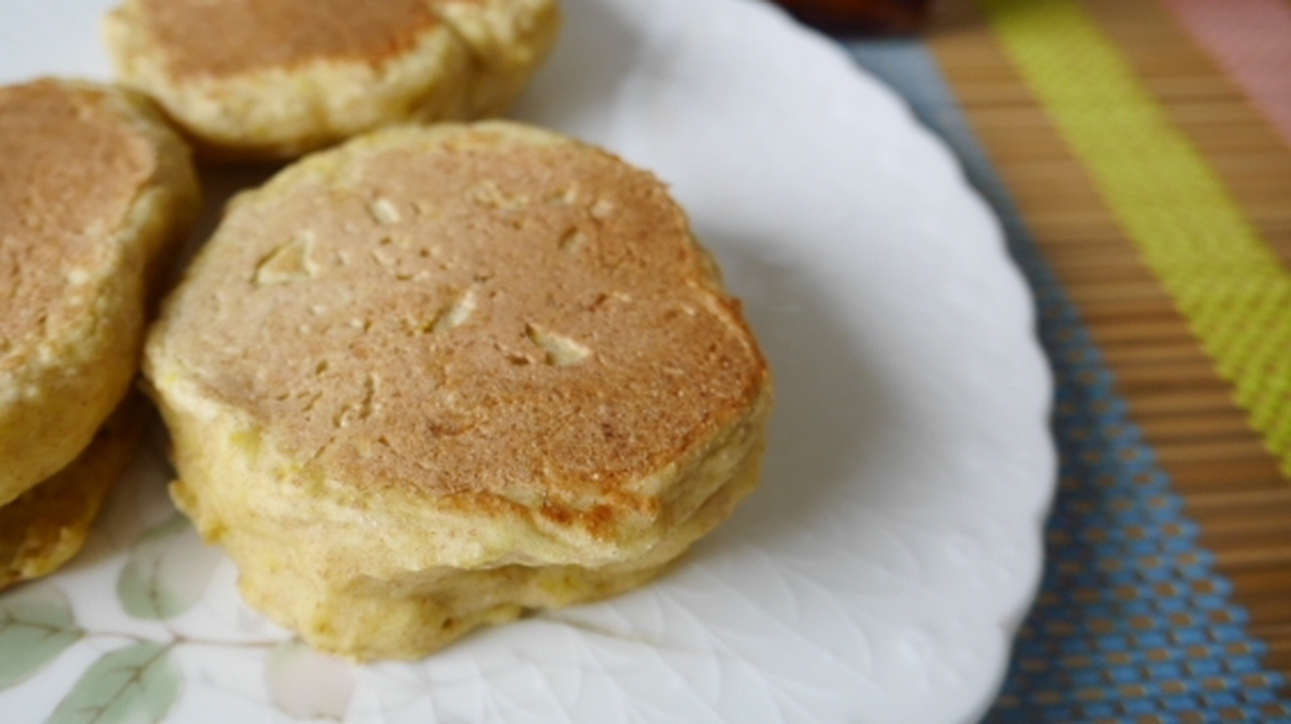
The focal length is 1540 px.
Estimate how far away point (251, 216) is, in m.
0.211
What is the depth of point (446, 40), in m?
0.239
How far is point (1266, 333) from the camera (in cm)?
24.1
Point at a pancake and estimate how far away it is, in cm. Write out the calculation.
Position in the image: (452, 383)
Edge pixels: (168, 420), (760, 351)
Span in the image = sqrt((760 - 168)^2 + (420 - 351)^2) = 596 px
Actual span ≈ 7.2 cm
Distance from the camera = focal length * actual span / span in the image = 1540 * 7.2 / 596 = 18.6 cm
